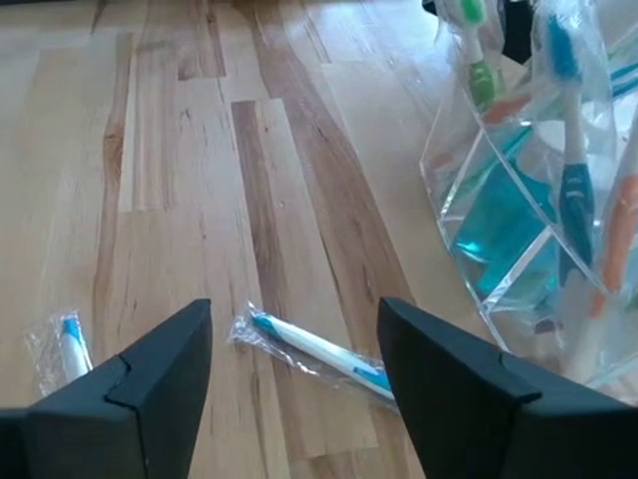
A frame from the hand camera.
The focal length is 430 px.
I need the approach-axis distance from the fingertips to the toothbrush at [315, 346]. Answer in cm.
9.6 cm from the fingertips.
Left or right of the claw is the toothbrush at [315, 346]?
Confirmed: right.
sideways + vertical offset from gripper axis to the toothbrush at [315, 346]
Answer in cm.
Go 1.8 cm to the right and 7.6 cm down.
